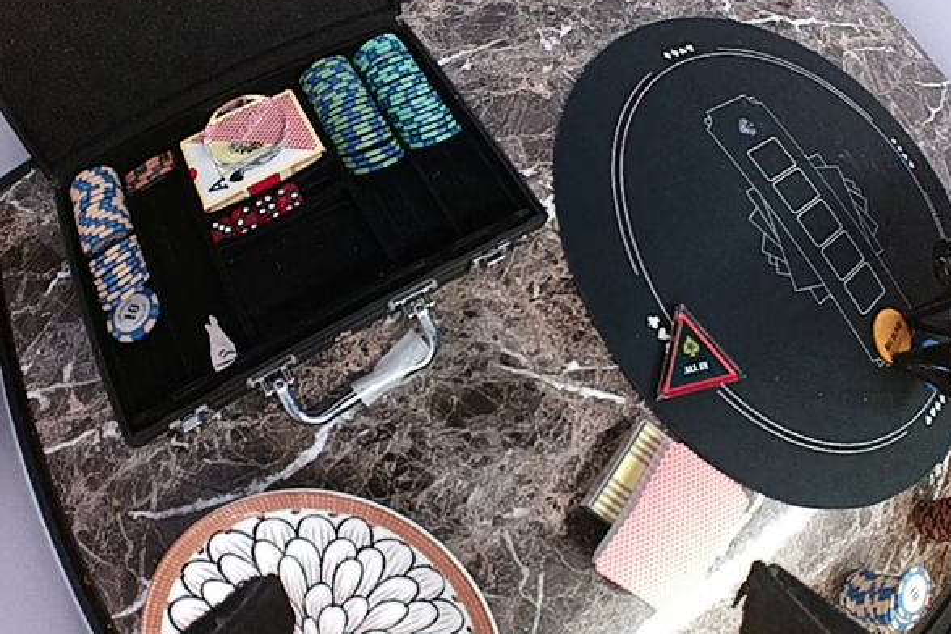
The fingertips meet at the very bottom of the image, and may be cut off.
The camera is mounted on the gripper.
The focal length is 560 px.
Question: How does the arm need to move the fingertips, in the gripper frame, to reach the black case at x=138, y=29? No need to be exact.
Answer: 243mm left, 146mm up and 262mm forward to reach the black case.

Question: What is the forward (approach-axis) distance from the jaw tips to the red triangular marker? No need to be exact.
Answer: 257mm.

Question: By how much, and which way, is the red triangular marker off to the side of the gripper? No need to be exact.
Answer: From here, 130mm right.

